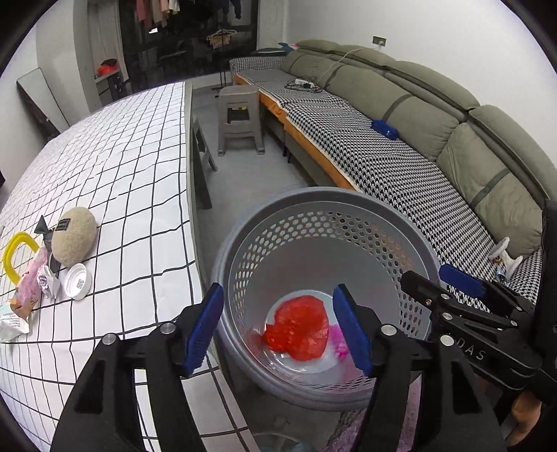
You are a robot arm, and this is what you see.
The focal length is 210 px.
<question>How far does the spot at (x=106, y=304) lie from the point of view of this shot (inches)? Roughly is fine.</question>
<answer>about 6 in</answer>
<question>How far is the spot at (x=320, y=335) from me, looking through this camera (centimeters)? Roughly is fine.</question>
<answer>about 35 cm</answer>
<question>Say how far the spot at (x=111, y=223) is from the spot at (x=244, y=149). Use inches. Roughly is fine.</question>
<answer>about 62 in</answer>
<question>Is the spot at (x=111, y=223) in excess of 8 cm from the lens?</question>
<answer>yes</answer>
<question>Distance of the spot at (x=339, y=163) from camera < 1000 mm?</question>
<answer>yes</answer>
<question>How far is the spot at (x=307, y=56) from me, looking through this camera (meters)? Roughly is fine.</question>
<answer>about 1.74 m</answer>
